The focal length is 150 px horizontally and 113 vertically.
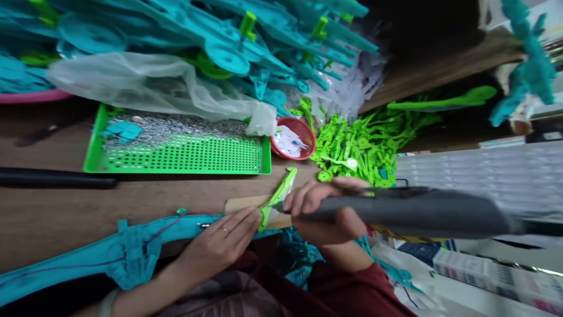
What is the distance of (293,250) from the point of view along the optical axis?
522mm

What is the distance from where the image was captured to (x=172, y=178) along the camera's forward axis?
22.8 centimetres

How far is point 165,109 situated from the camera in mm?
210

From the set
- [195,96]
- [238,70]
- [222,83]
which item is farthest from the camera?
[222,83]

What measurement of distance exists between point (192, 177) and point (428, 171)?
2.741 ft

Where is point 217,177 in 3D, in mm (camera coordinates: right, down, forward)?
(-119, 46, 267)

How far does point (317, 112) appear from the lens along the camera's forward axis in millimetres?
484

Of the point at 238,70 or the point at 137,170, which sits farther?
the point at 137,170

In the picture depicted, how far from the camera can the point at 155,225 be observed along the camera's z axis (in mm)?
190

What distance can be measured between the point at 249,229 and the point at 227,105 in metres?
0.25

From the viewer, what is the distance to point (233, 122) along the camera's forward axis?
11.48 inches

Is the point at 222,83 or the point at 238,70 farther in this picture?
the point at 222,83

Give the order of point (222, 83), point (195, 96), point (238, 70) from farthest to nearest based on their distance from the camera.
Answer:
point (222, 83) > point (195, 96) > point (238, 70)

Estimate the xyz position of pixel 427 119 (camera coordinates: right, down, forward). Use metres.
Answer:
(0.519, -0.182, 0.556)

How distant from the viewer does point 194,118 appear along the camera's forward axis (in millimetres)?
246

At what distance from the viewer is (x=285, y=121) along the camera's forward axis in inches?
14.05

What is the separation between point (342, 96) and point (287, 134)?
0.969ft

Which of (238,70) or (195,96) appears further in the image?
(195,96)

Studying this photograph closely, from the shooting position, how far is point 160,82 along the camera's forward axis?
207mm

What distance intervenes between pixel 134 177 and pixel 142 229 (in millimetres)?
93

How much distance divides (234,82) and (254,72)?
0.07 metres

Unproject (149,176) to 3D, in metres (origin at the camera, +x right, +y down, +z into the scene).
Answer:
(-0.198, 0.035, 0.211)

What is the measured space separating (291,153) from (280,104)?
15.3 cm
